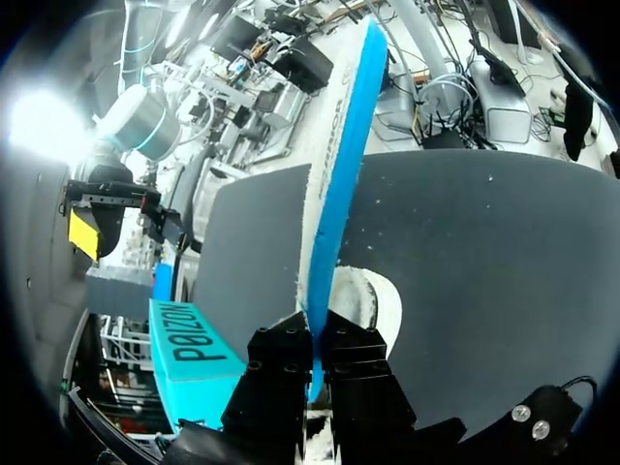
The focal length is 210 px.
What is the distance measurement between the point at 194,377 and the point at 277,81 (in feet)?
7.281

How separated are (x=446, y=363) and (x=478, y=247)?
0.350ft

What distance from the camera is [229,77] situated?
1.529 m

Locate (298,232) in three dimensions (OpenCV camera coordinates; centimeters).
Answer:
(-2.5, -1.0, 28.8)

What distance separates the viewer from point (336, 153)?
59 mm

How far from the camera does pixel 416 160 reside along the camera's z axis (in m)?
0.194

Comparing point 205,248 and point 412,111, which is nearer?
point 205,248

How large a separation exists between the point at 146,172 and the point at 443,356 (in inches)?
63.14

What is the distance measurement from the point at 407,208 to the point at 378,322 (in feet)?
0.374

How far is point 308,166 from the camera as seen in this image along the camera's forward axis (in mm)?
311

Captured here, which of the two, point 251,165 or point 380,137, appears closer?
point 380,137

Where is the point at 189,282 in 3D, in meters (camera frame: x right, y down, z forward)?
(-1.172, 0.400, 1.593)

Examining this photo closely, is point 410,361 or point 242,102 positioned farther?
point 242,102

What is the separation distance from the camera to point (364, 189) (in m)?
0.230

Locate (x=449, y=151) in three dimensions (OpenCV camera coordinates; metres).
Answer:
(0.140, -0.092, 0.168)

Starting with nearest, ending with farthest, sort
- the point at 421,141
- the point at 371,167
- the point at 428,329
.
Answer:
the point at 428,329, the point at 371,167, the point at 421,141

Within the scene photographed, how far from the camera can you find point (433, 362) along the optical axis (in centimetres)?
13.8

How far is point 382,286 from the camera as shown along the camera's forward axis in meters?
0.166

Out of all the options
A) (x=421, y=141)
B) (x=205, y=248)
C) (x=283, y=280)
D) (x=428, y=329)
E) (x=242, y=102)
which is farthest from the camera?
(x=242, y=102)

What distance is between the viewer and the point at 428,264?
0.166m

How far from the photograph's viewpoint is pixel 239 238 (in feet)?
1.336

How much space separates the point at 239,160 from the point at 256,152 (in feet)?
1.791

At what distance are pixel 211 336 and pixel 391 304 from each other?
407 millimetres
